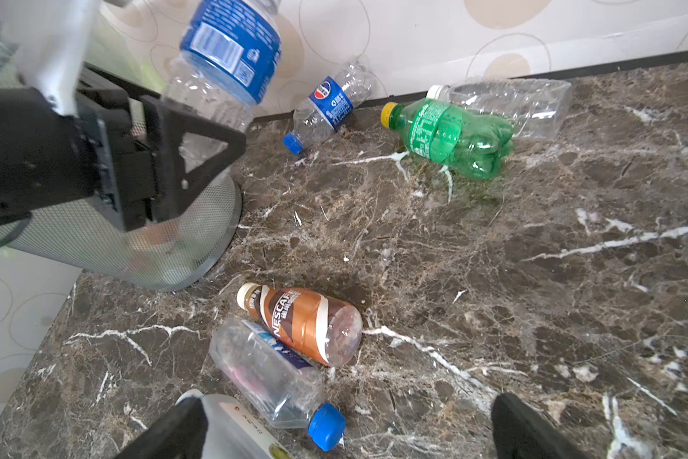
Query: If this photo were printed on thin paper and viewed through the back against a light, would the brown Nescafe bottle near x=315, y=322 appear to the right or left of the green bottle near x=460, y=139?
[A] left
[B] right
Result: [B]
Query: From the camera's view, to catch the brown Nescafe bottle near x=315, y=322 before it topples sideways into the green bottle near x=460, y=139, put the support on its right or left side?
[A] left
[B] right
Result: [B]
